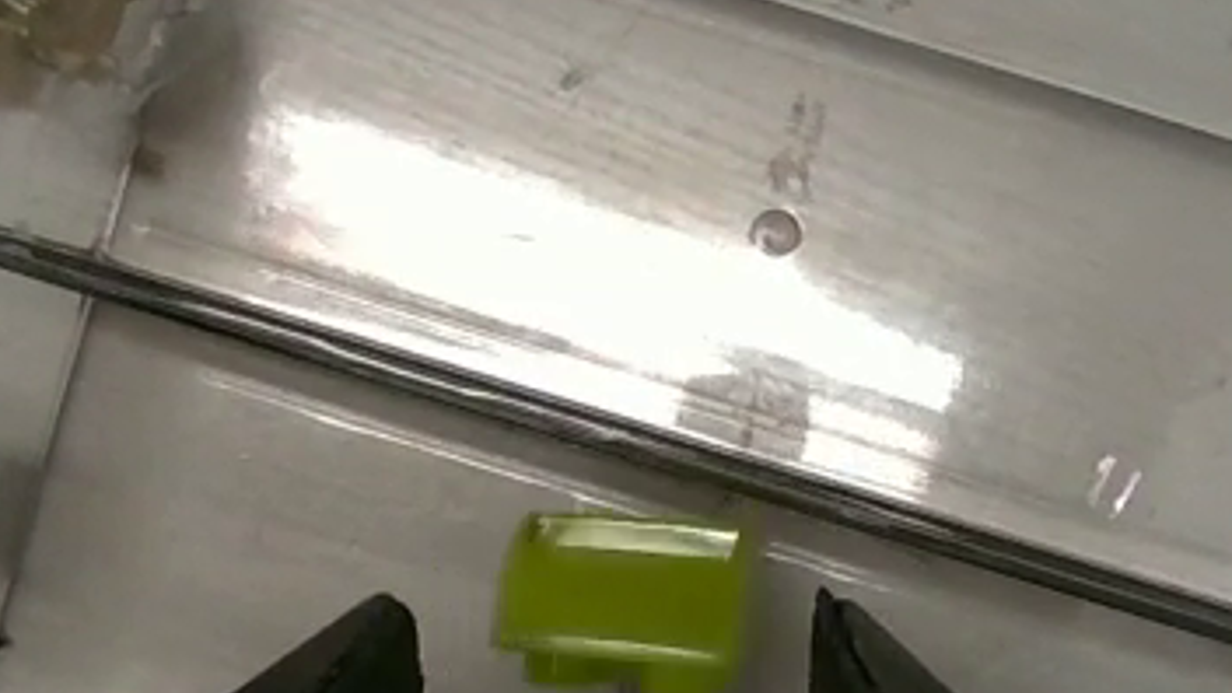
Tell me the distance from the camera to the green lego at <635, 600>. Report lengths in inches. Reply in plain English. -> Roughly 8.3 inches from the viewpoint.
Find the true width of the green lego at <635, 600>. Report lengths in inches. Reply in plain English. -> Around 1.0 inches, I'd say.
Please, the length of the green lego at <635, 600> (inches)? Reply in plain English. -> Probably 1.5 inches.
